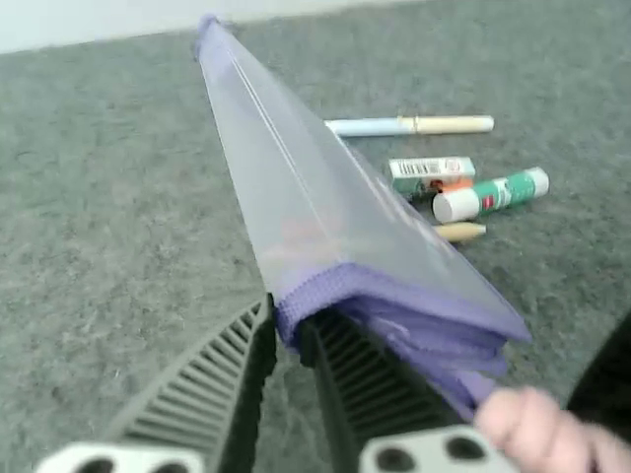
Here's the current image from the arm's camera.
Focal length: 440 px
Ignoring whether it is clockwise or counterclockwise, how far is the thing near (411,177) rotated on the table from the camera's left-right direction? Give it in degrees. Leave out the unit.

10

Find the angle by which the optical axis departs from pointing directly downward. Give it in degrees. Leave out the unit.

40

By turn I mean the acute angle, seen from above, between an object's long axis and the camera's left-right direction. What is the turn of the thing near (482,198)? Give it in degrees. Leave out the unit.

22

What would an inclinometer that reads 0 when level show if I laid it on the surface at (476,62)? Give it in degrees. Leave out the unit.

0

